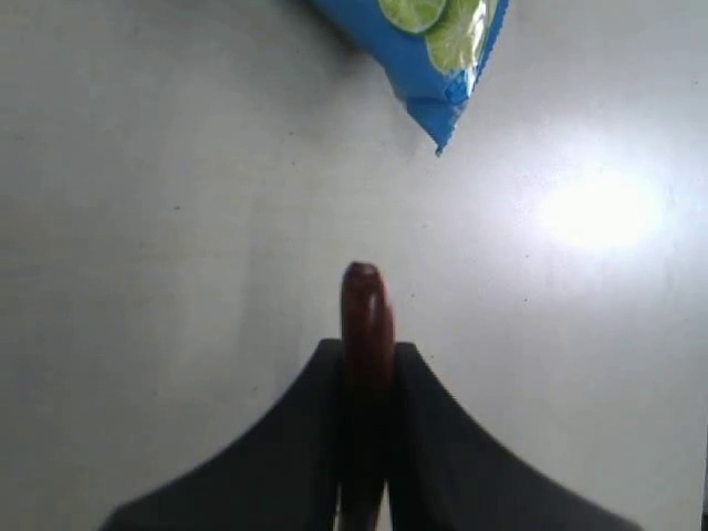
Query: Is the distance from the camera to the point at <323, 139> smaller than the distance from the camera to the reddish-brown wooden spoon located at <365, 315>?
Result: nope
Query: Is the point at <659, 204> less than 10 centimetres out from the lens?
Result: nope
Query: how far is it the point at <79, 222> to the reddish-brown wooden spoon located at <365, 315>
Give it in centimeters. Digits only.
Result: 7.1
